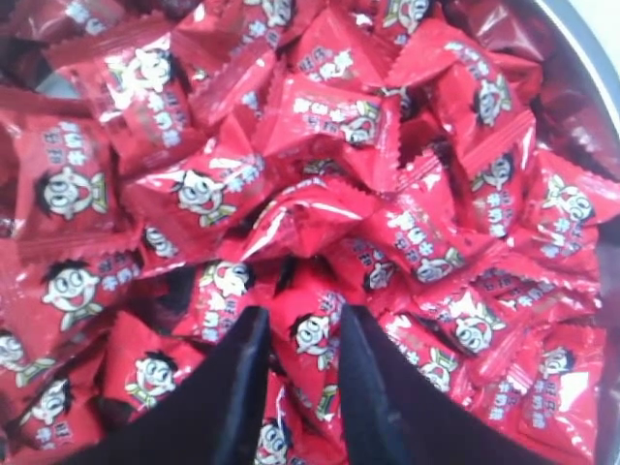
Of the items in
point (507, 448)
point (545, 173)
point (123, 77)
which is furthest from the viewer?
point (545, 173)

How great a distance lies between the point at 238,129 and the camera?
127mm

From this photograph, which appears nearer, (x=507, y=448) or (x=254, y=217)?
(x=507, y=448)

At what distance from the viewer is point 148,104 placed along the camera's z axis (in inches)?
5.09

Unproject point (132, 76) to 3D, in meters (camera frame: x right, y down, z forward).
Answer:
(-0.047, -0.036, 0.129)

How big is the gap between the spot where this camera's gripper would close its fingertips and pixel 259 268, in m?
0.03

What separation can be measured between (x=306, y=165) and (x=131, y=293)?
0.06 m

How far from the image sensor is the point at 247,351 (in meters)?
0.09

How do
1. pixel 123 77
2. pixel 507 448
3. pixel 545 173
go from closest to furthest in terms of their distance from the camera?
pixel 507 448
pixel 123 77
pixel 545 173

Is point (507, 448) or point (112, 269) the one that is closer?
point (507, 448)

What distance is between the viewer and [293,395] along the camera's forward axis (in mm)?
150

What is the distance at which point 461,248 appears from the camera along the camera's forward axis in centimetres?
13.8

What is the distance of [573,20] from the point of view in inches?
5.47

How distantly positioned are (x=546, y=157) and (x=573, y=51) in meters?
0.03

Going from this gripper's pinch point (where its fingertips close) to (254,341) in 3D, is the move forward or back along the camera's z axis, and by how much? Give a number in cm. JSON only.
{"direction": "back", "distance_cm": 2.5}

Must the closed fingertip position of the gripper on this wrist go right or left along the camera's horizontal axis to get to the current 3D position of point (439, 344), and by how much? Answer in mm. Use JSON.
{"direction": "right", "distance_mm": 44}

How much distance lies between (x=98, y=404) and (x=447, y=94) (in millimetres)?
133

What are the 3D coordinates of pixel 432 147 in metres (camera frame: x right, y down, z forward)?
(0.037, -0.019, 0.142)

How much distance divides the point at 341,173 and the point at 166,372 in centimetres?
7.6

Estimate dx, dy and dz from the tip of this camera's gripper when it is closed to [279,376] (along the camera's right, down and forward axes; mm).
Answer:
(-8, 20, 30)

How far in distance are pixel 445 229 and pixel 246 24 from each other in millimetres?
78

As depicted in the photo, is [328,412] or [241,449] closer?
[241,449]

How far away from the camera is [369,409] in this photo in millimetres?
81

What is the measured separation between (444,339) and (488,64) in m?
0.09

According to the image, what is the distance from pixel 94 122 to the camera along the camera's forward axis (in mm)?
129

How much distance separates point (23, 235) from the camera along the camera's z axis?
0.12 meters

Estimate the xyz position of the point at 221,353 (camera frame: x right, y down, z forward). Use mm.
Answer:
(-16, 27, 91)
